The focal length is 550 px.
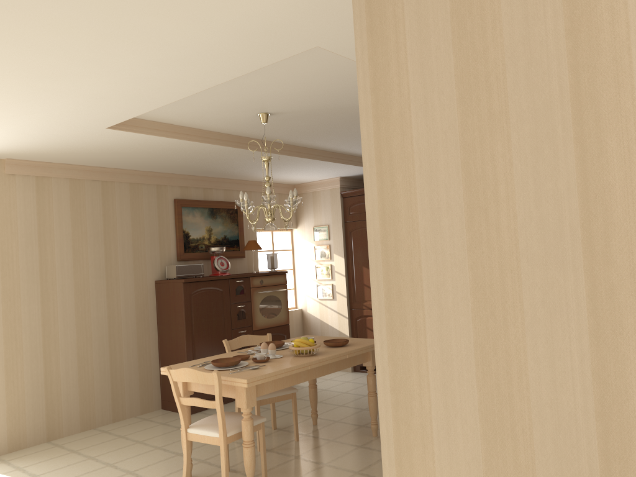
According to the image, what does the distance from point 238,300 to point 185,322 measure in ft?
2.40

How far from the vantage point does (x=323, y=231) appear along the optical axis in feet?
23.8

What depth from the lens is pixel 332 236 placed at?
23.5ft

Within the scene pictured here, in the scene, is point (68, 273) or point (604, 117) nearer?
point (604, 117)

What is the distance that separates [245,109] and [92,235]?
2273 millimetres

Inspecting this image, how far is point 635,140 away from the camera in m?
1.36

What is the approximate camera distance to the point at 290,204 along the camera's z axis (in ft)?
13.1

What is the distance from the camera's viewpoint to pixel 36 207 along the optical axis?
4946 millimetres

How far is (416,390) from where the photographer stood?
1760 millimetres

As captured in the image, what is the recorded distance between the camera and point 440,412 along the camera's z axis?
1705 mm

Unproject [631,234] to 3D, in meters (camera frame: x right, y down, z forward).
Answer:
(0.78, -0.01, 1.36)

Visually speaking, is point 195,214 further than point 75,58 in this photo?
Yes

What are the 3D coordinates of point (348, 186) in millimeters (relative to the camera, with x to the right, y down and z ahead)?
(403, -680, 7223)

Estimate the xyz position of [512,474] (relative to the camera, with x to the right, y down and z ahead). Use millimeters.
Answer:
(551, 669, 1564)

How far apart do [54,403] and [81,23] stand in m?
3.83

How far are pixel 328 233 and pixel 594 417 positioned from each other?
19.2ft

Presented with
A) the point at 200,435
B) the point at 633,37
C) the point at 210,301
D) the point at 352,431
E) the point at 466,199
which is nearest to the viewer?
the point at 633,37

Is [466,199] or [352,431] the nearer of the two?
[466,199]

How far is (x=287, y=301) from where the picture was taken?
663 centimetres

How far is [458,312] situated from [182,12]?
5.22 feet

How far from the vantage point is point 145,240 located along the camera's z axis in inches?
227

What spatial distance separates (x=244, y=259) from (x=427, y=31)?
5.31 meters

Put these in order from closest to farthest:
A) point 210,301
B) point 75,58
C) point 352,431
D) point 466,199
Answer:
point 466,199 < point 75,58 < point 352,431 < point 210,301
